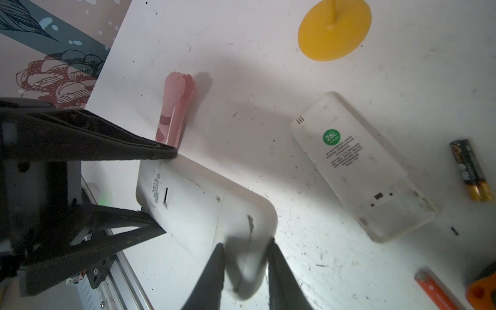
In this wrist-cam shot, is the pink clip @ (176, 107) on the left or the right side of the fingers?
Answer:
left
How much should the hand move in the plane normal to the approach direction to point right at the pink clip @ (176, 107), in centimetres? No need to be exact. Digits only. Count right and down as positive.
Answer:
(-10, -3)
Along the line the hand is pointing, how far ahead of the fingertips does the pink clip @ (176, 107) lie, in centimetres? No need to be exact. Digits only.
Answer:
19
